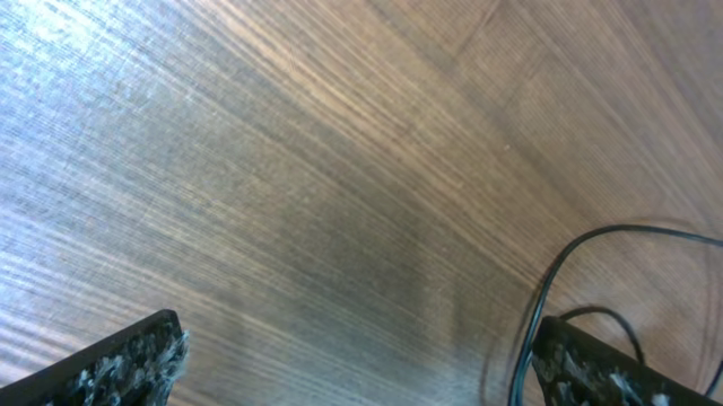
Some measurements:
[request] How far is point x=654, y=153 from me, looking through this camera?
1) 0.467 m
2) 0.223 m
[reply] 2
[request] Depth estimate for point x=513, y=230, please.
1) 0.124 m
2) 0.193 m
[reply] 2
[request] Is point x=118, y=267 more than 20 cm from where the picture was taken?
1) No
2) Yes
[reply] 1
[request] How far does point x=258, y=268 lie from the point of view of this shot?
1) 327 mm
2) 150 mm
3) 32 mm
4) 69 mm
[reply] 2
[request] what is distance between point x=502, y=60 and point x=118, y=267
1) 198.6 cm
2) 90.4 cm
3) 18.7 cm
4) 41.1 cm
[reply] 3
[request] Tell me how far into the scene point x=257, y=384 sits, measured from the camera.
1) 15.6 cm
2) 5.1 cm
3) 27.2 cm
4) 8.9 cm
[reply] 1
